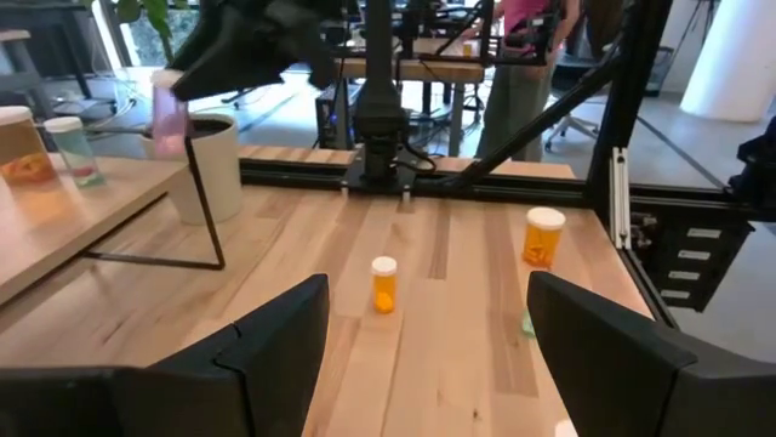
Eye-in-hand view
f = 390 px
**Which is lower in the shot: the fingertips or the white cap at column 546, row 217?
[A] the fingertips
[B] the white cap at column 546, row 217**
A

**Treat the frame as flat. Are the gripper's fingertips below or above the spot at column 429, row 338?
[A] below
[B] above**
B

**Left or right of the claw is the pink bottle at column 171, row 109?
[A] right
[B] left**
B

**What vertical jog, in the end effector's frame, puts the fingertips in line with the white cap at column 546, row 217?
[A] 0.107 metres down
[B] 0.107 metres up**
A

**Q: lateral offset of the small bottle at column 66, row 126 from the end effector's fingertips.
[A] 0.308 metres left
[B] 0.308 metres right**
A

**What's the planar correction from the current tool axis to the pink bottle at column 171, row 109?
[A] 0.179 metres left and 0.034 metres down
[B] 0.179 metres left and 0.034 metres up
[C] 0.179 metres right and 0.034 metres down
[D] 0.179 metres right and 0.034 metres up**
B

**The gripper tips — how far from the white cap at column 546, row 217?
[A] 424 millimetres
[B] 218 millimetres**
A

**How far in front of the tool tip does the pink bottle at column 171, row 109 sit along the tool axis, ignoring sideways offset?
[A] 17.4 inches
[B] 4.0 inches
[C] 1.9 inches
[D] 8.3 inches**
D

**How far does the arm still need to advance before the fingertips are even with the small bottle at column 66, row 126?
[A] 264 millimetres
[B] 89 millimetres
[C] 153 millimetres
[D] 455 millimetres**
A

